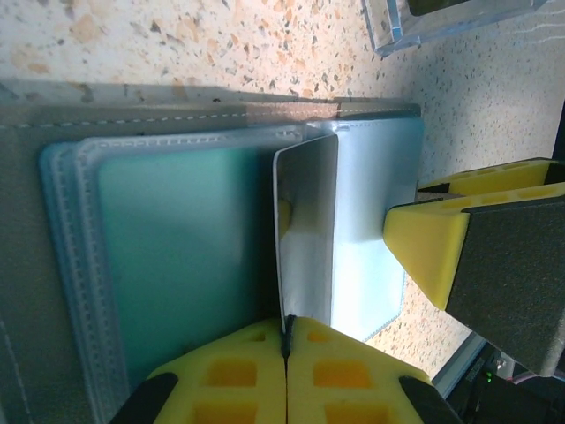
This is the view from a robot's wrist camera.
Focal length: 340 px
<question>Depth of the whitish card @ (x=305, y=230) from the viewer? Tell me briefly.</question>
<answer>I'd say 4.2 inches.</answer>
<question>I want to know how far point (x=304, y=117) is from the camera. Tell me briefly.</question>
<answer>4.2 inches, roughly.</answer>
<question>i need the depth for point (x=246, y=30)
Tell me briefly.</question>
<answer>Looks like 3.4 inches.</answer>
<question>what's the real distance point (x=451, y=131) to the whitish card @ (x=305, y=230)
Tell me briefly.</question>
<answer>The distance is about 5.4 inches.</answer>
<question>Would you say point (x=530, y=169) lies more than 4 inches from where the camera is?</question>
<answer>Yes.</answer>
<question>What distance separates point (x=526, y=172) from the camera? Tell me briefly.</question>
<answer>Somewhere near 5.8 inches.</answer>
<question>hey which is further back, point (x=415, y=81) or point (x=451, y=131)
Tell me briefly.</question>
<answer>Point (x=451, y=131), it's more distant.</answer>
